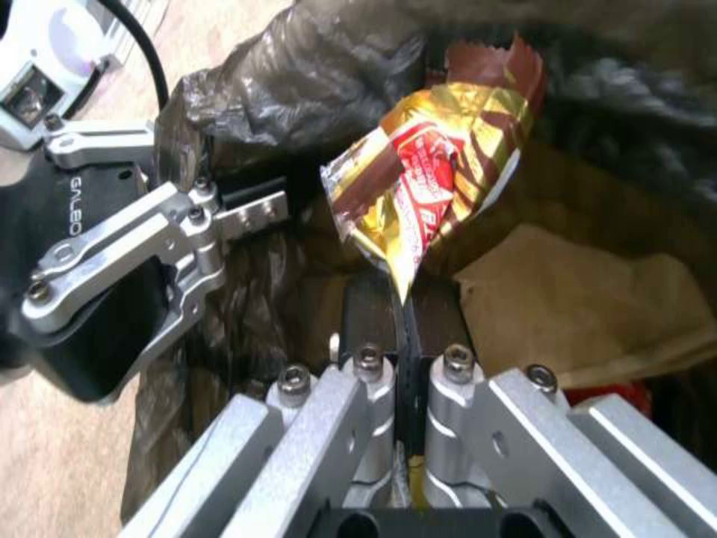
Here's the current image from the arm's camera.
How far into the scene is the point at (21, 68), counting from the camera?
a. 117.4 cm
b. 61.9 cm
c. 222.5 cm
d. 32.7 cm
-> a
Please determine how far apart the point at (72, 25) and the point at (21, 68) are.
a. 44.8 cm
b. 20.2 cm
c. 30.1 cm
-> b
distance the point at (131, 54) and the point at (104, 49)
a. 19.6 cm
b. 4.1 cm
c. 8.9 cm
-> c
